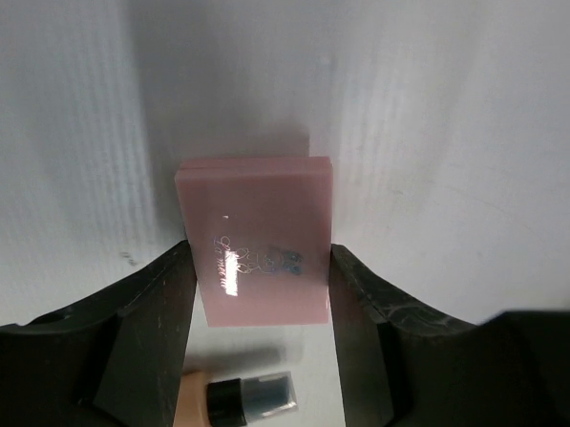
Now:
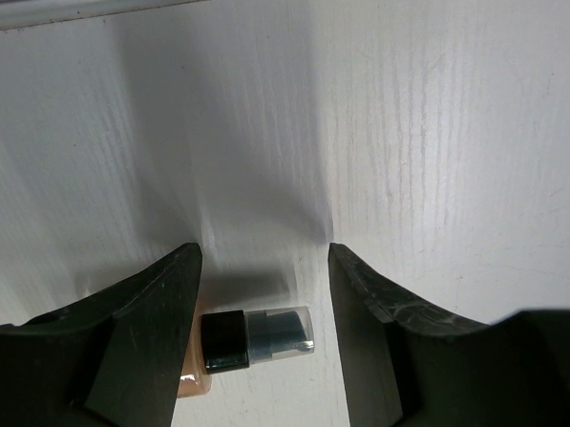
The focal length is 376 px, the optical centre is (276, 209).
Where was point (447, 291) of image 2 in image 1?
[369, 203]
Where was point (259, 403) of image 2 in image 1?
hidden
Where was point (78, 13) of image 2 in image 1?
out of view
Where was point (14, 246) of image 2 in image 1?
out of view
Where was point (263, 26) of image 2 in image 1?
out of view
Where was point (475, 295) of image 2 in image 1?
[399, 214]
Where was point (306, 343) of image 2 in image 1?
moved
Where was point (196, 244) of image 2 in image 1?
moved
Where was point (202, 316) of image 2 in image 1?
moved
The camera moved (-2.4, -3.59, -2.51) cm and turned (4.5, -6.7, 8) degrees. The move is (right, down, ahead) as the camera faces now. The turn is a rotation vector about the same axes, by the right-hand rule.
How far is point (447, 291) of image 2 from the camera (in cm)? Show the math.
In image 1: (369, 203)
Lens distortion: small
Corrected for the turn = (369, 203) rotated by (-4.5, 6.7, -8) degrees = (417, 216)
Disparity in y = 216 - 291 = -75 px
Pixels from centre = 216 - 209 = 7 px
Depth = (focal length · move down - pixels from centre · move ahead) / disparity = (376 · (-3.59) - 7 · (-2.51)) / (-75) = (-1349.84 - (-17.57)) / (-75) = -1332.27 / (-75) = 17.8 cm
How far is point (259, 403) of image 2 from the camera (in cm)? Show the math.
In image 1: hidden, so can't triangulate
Estimated depth ≈ 19.8 cm
